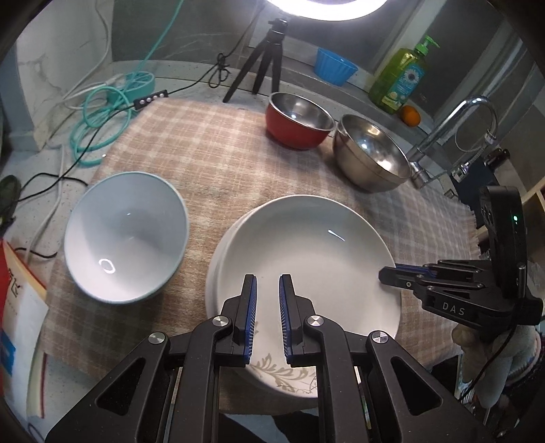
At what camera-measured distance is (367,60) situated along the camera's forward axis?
1.393ft

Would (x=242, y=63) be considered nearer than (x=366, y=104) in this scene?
Yes

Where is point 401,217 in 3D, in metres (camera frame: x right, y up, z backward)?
(0.241, 0.016, -0.329)

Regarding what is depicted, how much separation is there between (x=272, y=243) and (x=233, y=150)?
0.510 ft

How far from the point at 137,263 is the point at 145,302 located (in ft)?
0.121

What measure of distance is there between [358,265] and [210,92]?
1.463 feet

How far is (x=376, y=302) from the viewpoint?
7.42 inches

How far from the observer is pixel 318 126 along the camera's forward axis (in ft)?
1.034

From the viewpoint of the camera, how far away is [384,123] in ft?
1.553

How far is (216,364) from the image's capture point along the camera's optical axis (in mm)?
62

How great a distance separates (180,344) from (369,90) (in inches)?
27.99

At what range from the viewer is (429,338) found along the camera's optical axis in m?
0.236

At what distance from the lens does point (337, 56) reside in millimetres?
408

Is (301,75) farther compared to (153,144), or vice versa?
(301,75)

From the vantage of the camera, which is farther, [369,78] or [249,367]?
[369,78]

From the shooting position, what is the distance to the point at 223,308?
0.092 meters

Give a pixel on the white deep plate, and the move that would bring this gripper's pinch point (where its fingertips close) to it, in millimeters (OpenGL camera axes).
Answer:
(307, 259), offset (37, 3, -70)

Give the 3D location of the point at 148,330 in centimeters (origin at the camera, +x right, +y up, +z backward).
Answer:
(-11.0, -9.4, -15.0)
